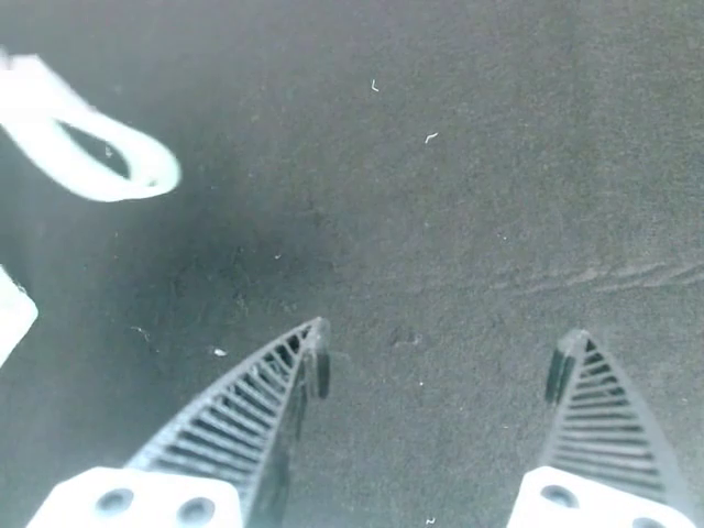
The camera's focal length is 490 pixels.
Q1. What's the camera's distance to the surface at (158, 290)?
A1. About 31.2 centimeters.

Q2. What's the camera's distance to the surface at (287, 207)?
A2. About 31.2 centimeters.

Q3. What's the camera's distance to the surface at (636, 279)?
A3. About 26.7 centimeters.

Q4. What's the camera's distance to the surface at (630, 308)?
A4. About 26.5 centimeters.

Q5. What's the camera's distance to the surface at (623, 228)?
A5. About 27.5 centimeters.

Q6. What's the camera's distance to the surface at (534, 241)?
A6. About 28.1 centimeters.

